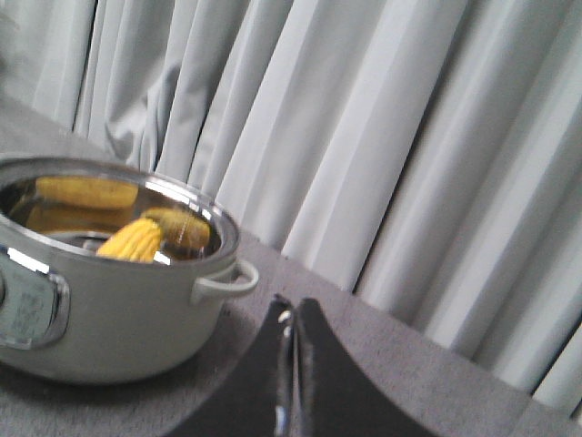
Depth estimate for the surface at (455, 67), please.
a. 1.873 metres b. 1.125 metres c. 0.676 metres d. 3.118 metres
c.

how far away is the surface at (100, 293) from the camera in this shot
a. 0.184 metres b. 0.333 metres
b.

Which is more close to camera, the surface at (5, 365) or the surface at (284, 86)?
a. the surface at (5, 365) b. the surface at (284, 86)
a.

